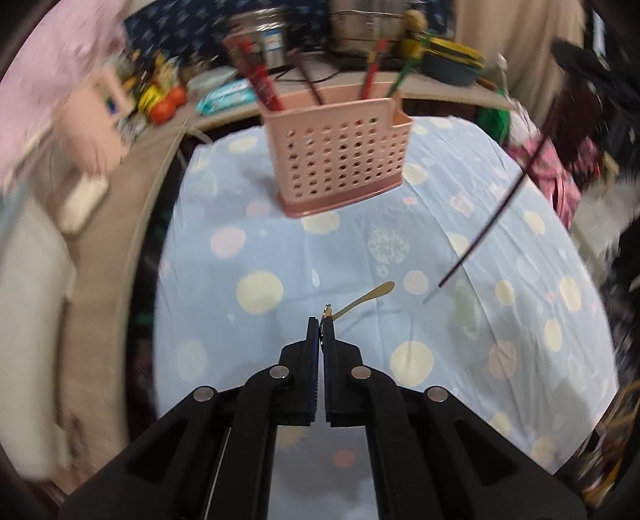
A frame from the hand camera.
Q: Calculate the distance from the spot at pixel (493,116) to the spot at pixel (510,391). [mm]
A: 980 millimetres
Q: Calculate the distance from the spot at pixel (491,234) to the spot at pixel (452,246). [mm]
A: 77 millimetres
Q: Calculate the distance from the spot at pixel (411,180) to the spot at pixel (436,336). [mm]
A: 235 millimetres
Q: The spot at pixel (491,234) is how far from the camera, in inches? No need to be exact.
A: 11 inches
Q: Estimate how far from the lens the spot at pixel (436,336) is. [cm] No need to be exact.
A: 23 centimetres
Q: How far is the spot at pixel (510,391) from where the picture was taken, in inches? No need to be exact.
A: 7 inches
